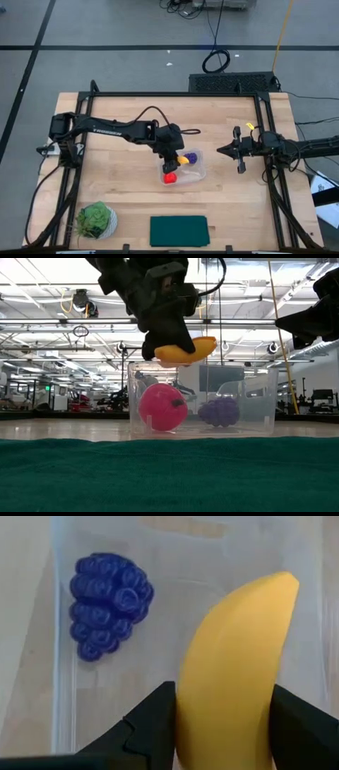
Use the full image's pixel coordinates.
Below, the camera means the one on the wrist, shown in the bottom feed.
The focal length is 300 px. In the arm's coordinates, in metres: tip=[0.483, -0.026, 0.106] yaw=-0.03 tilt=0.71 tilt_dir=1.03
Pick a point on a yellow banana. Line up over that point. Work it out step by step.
Yellow banana: pixel (235, 700)
Where the gripper would land: (154, 712)
Offset right in the image ~ -0.011 m, ignoring height (the point only appears right of the landing spot because of the viewpoint)
Offset up in the image ~ -0.003 m
Image right, in the arm's axes = (cos(yaw), sin(yaw)) = (cos(-0.03), sin(-0.03)) = (1.000, -0.030)
Image up, in the arm's axes = (-sin(yaw), cos(yaw)) = (0.030, 1.000)
Move = offset right * image right + offset up * image up = -0.011 * (1.000, -0.030) + (-0.003) * (0.030, 1.000) = (-0.011, -0.003) m
Goal = tip + move = (0.483, -0.026) + (-0.011, -0.003) = (0.472, -0.029) m
Length of the move = sqrt((-0.011)**2 + (-0.003)**2) = 0.011 m
Lined up already (within 0.02 m)? 0.011 < 0.02, so yes
